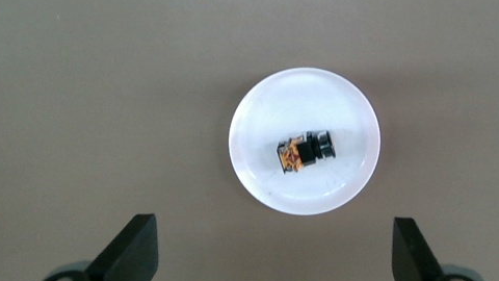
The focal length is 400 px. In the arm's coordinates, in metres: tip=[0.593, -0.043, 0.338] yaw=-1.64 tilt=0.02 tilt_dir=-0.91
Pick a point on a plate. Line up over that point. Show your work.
Plate: pixel (294, 102)
Where the gripper would land: (290, 100)
Error right in the picture ≈ 0.005 m
Error up in the picture ≈ -0.003 m
Picture right, in the arm's axes = (cos(yaw), sin(yaw)) = (cos(-1.64), sin(-1.64)) = (-0.069, -0.998)
Picture up, in the arm's axes = (-sin(yaw), cos(yaw)) = (0.998, -0.069)
Move = error right × picture right + error up × picture up = 0.005 × (-0.069, -0.998) + (-0.003) × (0.998, -0.069) = (-0.003, -0.005) m
Goal = tip + move = (0.593, -0.043) + (-0.003, -0.005) = (0.590, -0.048) m
Distance to move = √((-0.003)² + (-0.005)²) = 0.006 m
Already lined up (within 0.02 m)? 0.006 < 0.02, so yes
